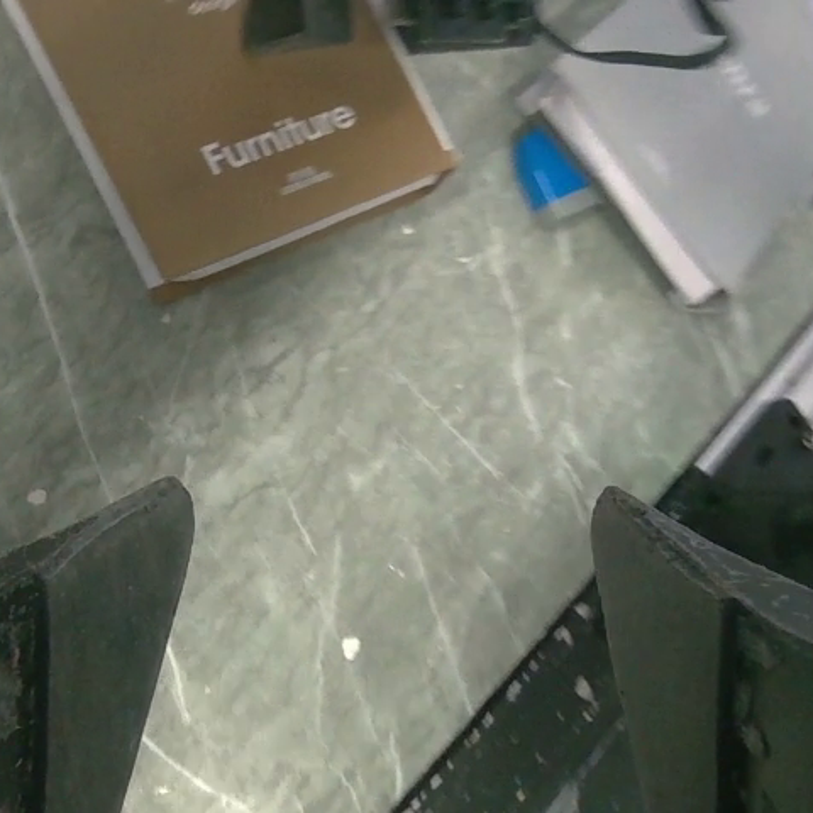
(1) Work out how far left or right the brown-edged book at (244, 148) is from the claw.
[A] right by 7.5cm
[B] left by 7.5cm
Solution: [B] left by 7.5cm
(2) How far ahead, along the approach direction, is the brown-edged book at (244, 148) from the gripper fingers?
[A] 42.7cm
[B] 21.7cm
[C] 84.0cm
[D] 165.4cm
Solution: [B] 21.7cm
